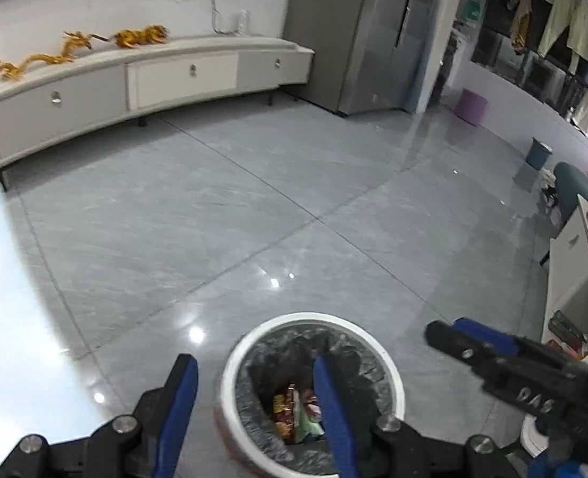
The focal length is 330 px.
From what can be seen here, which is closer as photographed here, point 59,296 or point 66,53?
point 59,296

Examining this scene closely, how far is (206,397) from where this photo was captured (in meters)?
0.58

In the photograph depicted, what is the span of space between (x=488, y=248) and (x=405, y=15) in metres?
1.58

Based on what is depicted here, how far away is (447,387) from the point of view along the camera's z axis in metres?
0.71

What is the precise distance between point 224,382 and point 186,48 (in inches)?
54.70

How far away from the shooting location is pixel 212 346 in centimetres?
66.7

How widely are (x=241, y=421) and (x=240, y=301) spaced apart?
455 millimetres

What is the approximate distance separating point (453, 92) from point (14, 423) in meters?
4.28

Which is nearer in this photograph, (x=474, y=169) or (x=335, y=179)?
(x=335, y=179)

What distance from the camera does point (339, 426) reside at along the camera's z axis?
0.265 feet

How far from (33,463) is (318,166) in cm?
139.9

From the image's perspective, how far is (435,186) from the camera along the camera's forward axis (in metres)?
1.54

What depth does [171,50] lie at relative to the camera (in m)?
1.17

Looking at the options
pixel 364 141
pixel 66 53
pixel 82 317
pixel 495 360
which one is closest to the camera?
pixel 495 360

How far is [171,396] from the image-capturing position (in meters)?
0.09

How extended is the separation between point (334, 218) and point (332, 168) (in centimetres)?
37.3

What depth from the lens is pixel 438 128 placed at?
8.065 ft

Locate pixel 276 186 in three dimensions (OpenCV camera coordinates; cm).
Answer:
(-6.1, -19.2, 119.4)

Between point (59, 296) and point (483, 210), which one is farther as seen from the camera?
point (483, 210)

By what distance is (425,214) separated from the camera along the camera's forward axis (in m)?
1.31

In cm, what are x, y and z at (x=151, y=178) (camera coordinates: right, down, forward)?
(-50.8, -23.0, 108.8)

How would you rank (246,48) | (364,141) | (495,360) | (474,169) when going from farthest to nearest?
(474,169) > (364,141) > (246,48) > (495,360)

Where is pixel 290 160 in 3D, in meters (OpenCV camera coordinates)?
(-0.010, -0.335, 1.372)
